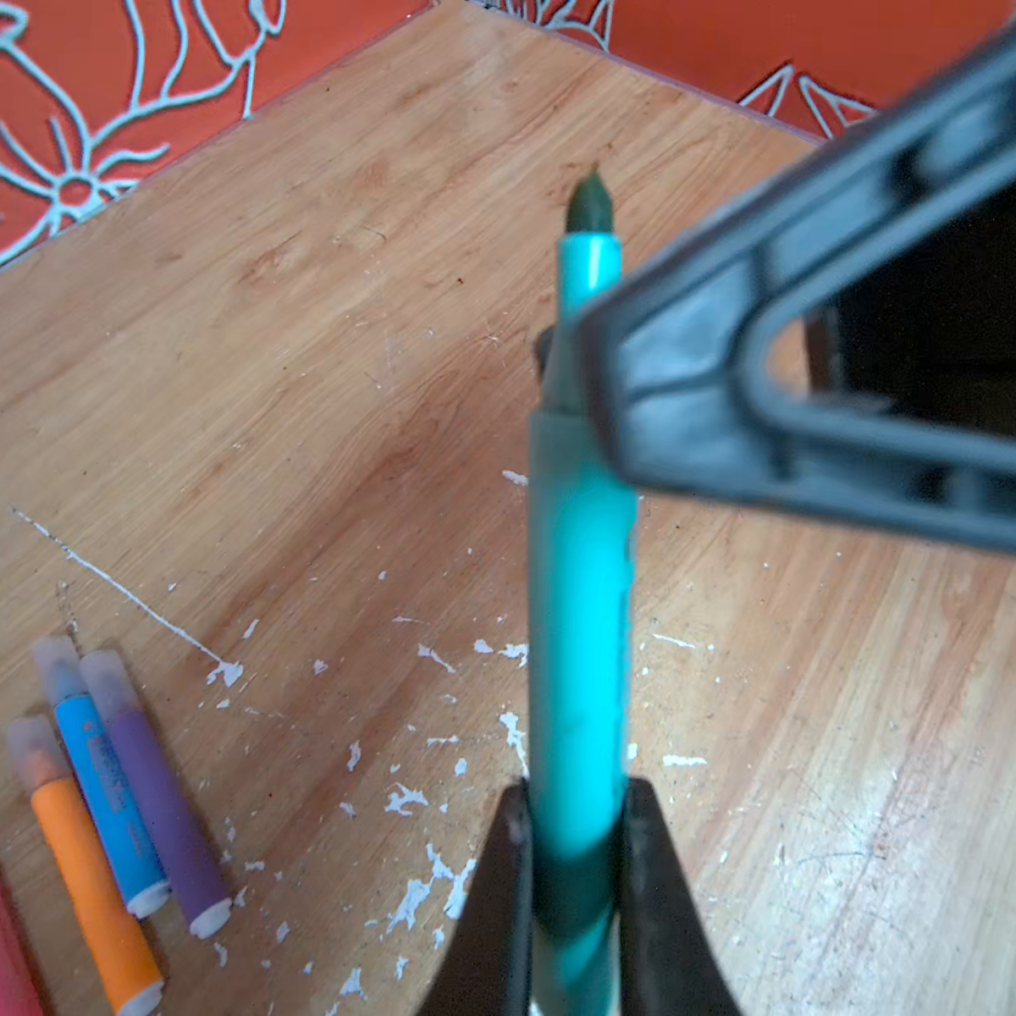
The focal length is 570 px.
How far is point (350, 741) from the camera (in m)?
0.265
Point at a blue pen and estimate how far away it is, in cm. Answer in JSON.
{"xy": [138, 873], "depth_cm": 23.2}
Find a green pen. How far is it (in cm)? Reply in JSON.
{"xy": [572, 827], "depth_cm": 8.0}
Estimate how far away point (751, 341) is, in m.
0.049
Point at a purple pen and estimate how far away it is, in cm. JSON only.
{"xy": [172, 823], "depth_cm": 24.2}
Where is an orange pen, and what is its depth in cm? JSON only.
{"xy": [115, 940], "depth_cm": 22.2}
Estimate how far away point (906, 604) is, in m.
0.290
